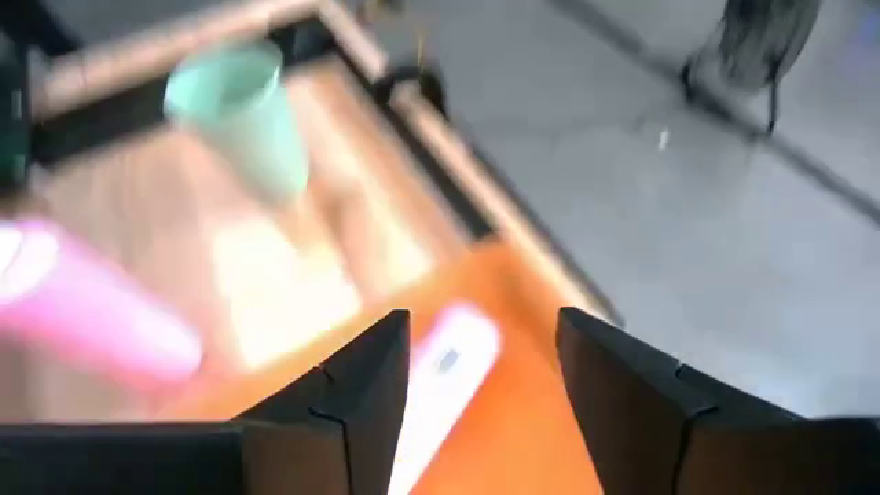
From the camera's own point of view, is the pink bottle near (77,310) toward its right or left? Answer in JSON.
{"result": "left"}
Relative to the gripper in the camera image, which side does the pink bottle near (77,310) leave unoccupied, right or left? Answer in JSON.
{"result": "right"}
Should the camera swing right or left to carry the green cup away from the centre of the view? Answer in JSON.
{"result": "right"}
